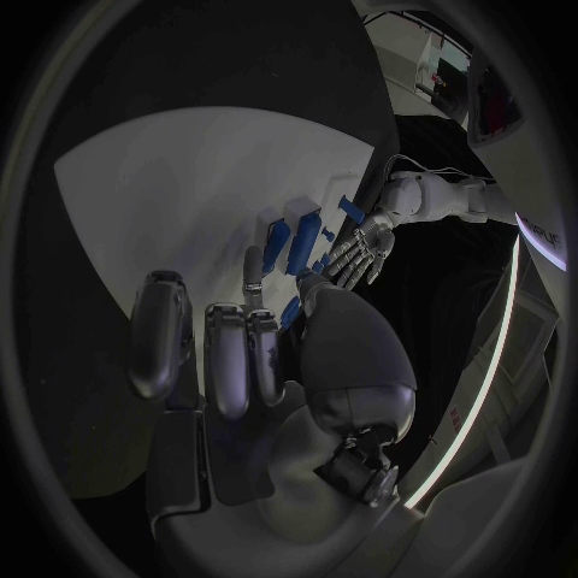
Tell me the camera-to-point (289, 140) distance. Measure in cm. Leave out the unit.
9.6

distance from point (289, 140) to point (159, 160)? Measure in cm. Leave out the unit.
8.4

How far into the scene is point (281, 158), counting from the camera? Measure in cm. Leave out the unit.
10.1

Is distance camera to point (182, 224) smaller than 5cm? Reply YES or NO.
NO

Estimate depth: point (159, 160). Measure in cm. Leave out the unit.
4.8

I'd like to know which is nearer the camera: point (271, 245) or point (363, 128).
point (271, 245)

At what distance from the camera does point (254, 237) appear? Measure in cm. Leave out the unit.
13.0

